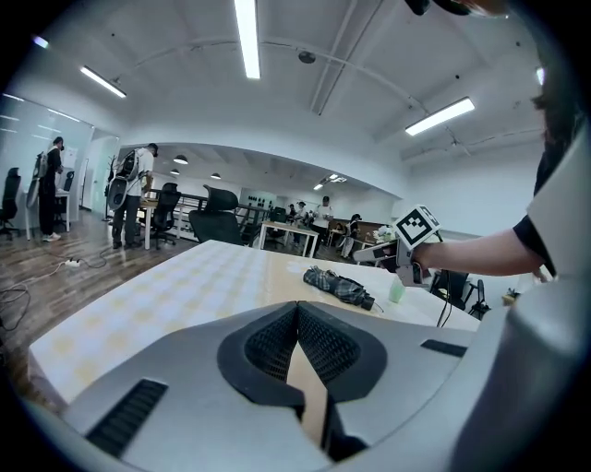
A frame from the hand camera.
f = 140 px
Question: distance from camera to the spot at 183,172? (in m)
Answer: 4.367 metres

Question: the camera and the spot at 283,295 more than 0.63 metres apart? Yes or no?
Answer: no

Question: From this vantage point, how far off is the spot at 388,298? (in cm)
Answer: 48.4 centimetres

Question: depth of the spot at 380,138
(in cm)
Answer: 285.2 centimetres

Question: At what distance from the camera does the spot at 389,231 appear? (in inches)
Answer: 19.8 inches

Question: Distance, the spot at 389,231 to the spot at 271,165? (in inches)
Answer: 203.6 inches

